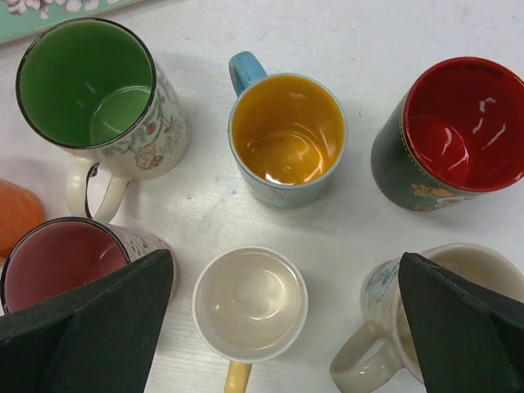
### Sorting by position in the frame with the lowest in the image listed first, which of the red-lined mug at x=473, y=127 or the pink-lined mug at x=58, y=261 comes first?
the pink-lined mug

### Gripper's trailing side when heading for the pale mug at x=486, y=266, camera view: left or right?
left

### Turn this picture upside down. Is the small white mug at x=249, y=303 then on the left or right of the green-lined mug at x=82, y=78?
left

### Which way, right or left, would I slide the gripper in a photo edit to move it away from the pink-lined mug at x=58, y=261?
right

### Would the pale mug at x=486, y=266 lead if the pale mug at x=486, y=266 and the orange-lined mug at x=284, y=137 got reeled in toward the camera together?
yes

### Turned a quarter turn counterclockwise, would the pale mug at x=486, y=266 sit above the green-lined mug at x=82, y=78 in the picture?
yes

